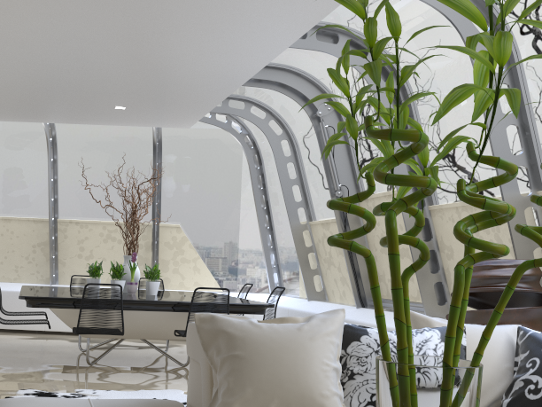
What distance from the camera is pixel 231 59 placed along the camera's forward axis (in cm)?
688

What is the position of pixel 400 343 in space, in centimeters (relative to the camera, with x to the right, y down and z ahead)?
(24, 26, 149)

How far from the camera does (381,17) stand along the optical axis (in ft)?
21.8

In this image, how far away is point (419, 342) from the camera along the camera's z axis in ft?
10.1

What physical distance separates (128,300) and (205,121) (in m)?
3.84

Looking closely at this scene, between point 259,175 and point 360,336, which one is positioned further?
point 259,175

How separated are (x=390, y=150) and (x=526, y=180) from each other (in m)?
4.46

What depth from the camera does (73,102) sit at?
885 cm

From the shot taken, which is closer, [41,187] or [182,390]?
[182,390]

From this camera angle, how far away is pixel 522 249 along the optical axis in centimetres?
570

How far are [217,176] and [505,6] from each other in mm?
10106

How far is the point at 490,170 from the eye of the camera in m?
6.31

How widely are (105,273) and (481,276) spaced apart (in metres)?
8.04

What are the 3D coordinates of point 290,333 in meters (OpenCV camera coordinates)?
(0.08, 0.49, 2.96)

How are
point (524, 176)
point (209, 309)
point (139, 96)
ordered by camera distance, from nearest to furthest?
1. point (524, 176)
2. point (209, 309)
3. point (139, 96)

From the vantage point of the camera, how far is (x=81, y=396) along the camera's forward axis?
6156 mm

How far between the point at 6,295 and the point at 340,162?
18.6 ft

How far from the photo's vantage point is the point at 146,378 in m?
7.46

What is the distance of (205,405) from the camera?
3.19 meters

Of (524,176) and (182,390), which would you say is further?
(182,390)

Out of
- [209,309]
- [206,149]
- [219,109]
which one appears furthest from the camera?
[206,149]

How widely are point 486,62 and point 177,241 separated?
34.6ft

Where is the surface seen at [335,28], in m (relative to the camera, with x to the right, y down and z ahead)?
(0.55, -1.52, 7.03)
